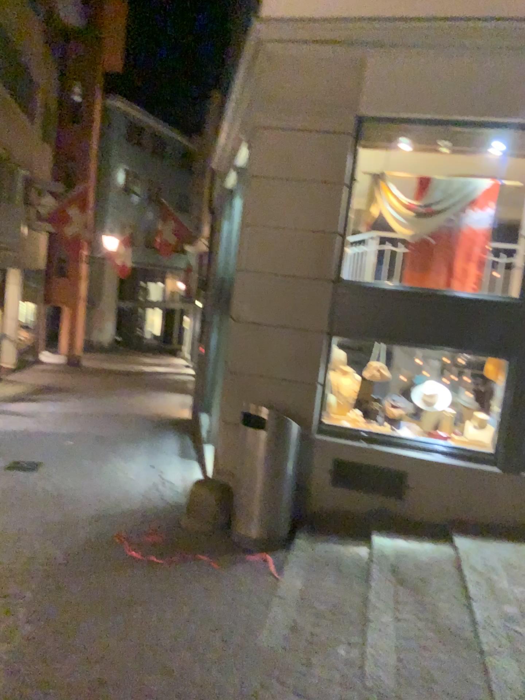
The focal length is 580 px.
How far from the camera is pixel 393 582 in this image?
159 inches

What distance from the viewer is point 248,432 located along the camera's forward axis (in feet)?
16.0

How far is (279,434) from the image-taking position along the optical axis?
15.6ft

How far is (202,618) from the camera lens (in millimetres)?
3496

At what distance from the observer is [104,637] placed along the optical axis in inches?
127

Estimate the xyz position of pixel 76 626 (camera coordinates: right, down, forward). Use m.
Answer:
(-1.07, 1.64, 3.35)

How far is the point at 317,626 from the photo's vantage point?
11.2 feet

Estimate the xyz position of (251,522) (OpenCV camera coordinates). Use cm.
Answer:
(-8, 147, 474)

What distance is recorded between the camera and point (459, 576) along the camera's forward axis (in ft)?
13.5

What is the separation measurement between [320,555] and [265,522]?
1.65 feet

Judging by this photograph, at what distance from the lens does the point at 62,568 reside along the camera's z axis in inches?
162

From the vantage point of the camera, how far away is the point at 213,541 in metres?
4.72

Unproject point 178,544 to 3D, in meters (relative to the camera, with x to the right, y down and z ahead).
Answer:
(-0.67, 1.61, 4.64)

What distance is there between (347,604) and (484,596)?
900mm
